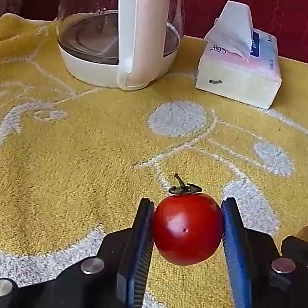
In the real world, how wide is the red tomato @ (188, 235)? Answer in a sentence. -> I'd put it at 2.8 centimetres.
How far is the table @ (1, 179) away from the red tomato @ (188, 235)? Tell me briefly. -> Around 16.4 centimetres.
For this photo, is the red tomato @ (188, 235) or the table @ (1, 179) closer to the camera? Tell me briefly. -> Closer: the red tomato
